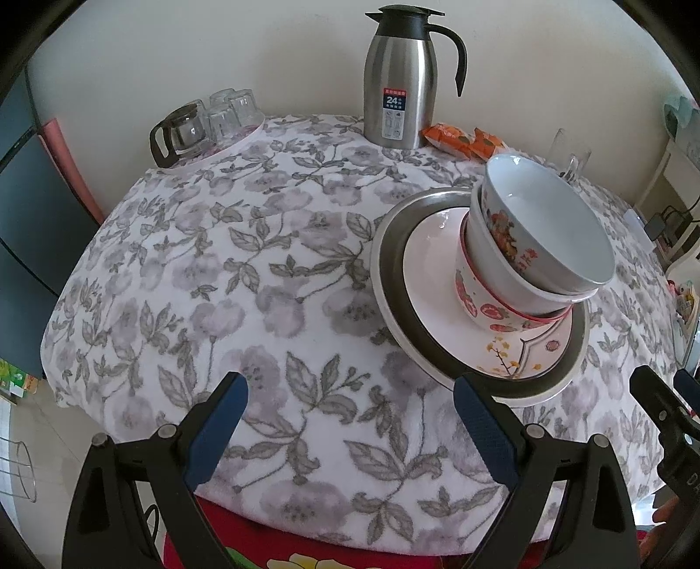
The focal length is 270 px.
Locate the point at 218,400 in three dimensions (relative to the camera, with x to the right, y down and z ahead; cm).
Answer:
(-4.8, 3.6, 8.5)

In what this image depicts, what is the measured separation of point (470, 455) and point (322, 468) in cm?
13.0

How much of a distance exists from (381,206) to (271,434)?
29.5 centimetres

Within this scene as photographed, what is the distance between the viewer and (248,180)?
0.38 m

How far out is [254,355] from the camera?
0.797ft

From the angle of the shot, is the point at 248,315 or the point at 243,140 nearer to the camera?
the point at 248,315

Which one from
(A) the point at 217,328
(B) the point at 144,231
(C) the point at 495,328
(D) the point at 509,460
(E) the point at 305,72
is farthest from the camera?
(E) the point at 305,72

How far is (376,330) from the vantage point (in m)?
0.25

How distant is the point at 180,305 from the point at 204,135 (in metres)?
0.38

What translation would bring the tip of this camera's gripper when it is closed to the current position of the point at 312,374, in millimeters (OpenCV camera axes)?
(-33, 31, 104)

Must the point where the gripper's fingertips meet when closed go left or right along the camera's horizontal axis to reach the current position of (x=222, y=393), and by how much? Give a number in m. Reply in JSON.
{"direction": "left", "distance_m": 0.048}

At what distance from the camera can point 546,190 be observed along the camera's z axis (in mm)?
156

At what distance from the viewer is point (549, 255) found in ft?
0.34

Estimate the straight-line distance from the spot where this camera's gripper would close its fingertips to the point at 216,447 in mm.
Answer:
73

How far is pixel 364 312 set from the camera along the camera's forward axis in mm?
263

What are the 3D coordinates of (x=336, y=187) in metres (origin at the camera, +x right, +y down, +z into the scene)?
(-0.018, -0.161, 0.358)

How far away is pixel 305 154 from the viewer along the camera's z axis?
41.1 cm

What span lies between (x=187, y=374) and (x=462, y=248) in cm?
27.4

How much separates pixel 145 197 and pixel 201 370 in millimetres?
410

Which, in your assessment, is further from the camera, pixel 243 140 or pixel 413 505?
pixel 243 140

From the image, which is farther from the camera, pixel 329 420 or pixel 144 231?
pixel 144 231

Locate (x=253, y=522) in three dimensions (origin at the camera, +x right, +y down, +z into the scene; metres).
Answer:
(-0.085, 0.195, 0.165)

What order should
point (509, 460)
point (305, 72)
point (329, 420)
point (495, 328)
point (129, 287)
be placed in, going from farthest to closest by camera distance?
point (305, 72) > point (129, 287) > point (329, 420) > point (495, 328) > point (509, 460)

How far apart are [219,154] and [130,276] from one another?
0.28 meters

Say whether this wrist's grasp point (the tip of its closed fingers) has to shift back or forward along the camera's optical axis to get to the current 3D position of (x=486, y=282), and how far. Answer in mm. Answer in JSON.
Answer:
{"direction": "forward", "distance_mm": 29}

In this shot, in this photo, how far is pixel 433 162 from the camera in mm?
393

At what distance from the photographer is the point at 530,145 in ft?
1.49
